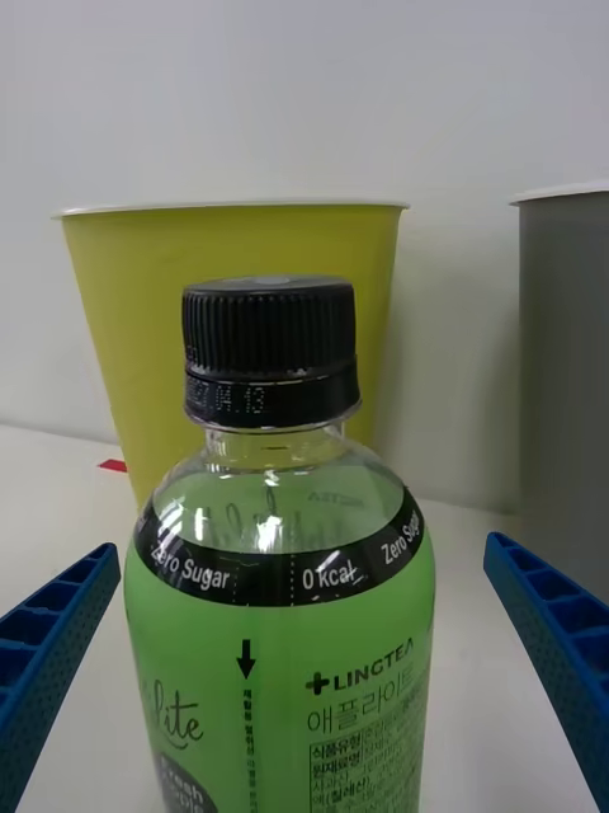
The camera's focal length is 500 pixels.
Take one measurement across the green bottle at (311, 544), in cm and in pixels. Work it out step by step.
Real size: about 5.6 cm
Opposite edges: (131, 544), (430, 544)
Size in pixels = 430 - 131 = 299 px
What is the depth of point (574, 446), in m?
0.21
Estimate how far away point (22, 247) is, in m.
0.50
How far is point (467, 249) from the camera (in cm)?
34.6
